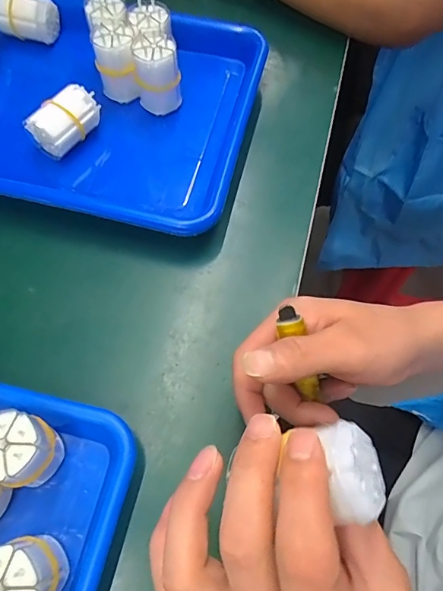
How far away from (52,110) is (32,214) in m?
0.090

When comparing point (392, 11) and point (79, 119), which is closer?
point (79, 119)

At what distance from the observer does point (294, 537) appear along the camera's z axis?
0.148 metres

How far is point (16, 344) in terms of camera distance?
1.084 feet

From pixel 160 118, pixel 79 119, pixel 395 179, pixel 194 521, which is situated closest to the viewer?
pixel 194 521

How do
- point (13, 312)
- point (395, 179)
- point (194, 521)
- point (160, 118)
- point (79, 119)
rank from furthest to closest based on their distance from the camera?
point (395, 179)
point (160, 118)
point (79, 119)
point (13, 312)
point (194, 521)

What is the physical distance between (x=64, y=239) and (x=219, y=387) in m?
0.184

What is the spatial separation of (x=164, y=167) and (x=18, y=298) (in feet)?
0.568

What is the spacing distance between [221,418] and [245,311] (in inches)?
3.35

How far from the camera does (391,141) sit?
2.122 ft

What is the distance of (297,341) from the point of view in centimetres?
24.0

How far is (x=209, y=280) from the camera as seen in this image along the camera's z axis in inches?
14.17

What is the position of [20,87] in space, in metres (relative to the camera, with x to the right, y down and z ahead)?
(-0.215, -0.221, 0.467)

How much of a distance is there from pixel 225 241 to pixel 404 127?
0.406m

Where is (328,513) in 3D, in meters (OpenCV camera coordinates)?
(0.038, 0.077, 0.151)

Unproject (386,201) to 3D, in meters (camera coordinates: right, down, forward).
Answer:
(0.271, -0.153, 0.721)

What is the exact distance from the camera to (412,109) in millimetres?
602

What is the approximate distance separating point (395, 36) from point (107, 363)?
0.439 m

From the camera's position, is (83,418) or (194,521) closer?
(194,521)

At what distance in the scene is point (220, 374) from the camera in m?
0.324

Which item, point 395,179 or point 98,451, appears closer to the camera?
point 98,451

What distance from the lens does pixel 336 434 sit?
0.174 metres

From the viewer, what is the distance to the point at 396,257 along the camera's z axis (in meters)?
0.836
